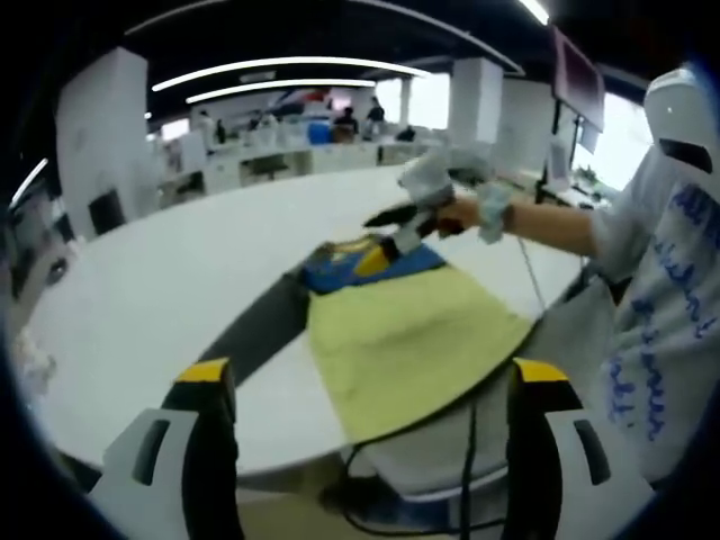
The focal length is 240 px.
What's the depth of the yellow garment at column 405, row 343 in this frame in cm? 35.4
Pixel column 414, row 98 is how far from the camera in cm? 501.0
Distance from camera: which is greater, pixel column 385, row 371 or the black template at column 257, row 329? black template at column 257, row 329
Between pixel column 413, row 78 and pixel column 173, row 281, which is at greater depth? pixel column 413, row 78
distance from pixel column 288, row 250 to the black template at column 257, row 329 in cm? 25.4
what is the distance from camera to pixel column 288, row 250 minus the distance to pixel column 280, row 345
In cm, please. 23.2
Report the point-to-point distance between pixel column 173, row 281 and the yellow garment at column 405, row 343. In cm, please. 54.6
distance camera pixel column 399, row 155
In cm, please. 257.5
